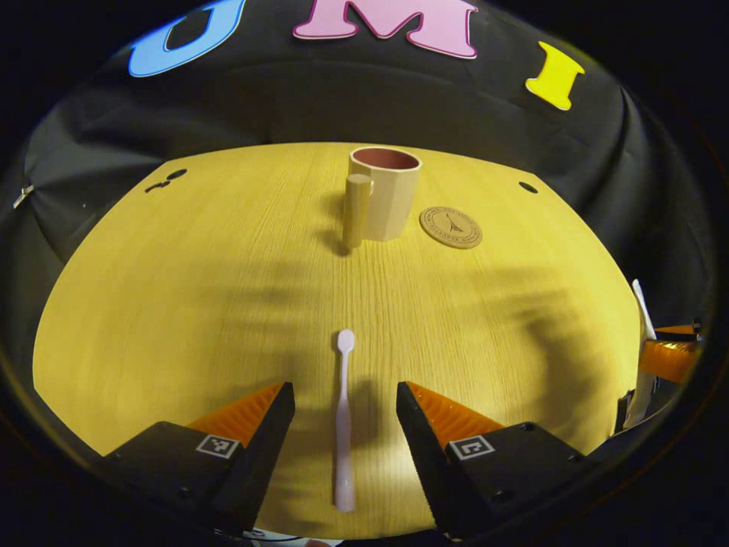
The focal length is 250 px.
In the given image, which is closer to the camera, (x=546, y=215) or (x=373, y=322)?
(x=373, y=322)

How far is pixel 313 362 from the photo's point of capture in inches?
6.80

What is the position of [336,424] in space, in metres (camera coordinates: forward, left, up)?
(0.143, 0.018, -0.123)

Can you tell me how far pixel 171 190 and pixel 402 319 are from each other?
47.5 centimetres

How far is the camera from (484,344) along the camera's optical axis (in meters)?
0.19

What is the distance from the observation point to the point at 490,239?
298 mm

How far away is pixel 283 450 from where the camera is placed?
12.2 centimetres

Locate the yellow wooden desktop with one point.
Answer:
(204, 304)

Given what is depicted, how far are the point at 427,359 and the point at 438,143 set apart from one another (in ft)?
1.76

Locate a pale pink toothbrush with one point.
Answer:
[344, 425]

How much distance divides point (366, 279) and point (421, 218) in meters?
0.13

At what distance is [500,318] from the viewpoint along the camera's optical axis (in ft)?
0.70

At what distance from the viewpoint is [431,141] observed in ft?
1.57

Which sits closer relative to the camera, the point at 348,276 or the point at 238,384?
the point at 238,384

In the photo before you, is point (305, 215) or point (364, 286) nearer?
point (364, 286)

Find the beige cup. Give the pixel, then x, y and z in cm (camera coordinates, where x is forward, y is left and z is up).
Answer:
[386,190], at (22.0, -2.2, 9.0)

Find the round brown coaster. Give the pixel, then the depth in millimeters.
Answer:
(450, 226), 301 millimeters

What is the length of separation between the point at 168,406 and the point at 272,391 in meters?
0.12

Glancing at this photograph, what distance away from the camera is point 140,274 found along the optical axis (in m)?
0.20

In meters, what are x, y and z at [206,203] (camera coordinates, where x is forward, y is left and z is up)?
(0.300, 0.237, 0.123)

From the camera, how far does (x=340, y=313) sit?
0.20 meters
